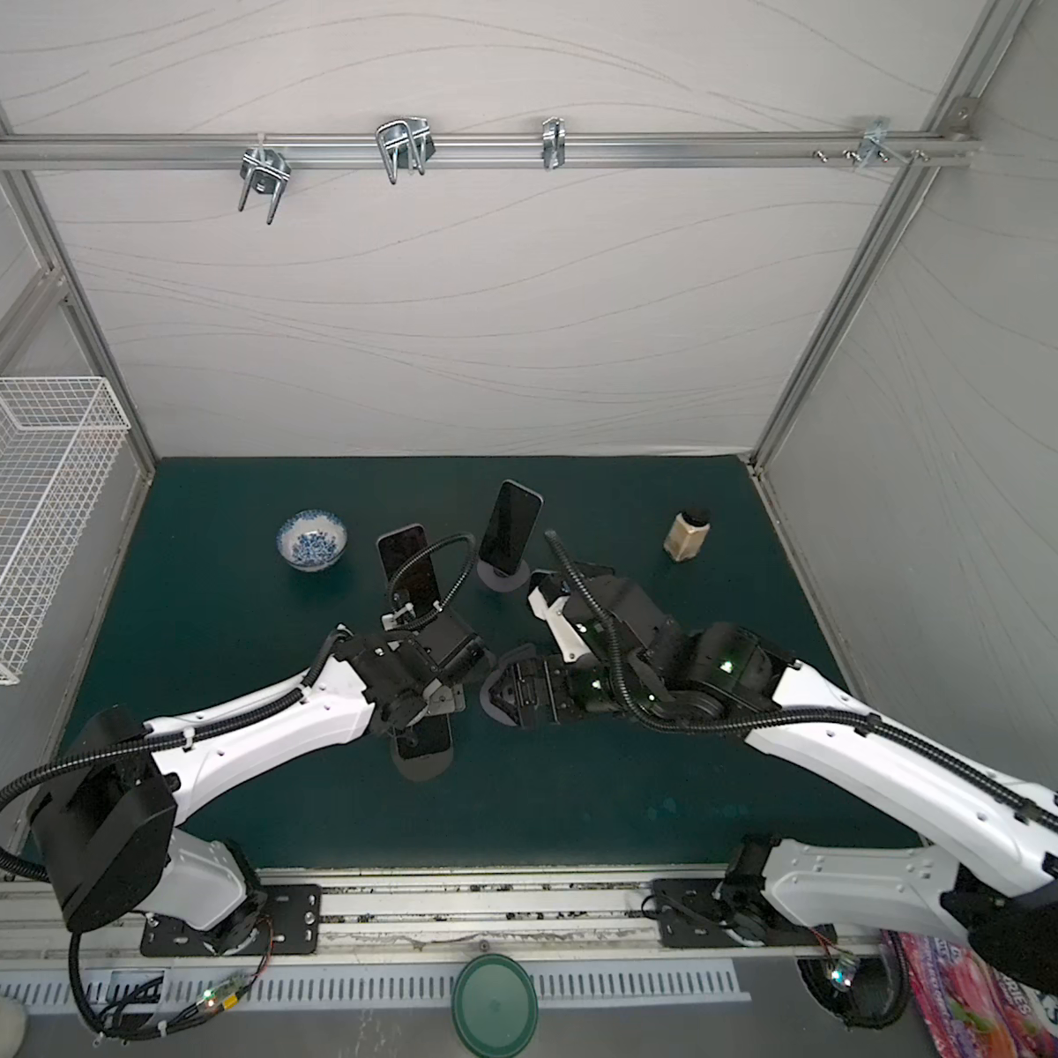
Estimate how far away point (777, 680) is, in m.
0.488
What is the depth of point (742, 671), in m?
0.494
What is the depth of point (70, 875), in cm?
42.6
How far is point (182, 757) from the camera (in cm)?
45.0
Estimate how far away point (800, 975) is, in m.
0.719
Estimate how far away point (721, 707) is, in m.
0.489
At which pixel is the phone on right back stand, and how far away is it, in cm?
(513, 515), 110.1 cm
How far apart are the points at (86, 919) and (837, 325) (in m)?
1.207
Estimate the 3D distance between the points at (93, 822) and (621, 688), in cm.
40.8
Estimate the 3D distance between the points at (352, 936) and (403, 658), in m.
0.364
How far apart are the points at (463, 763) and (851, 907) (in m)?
0.451
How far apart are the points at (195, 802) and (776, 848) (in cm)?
57.9
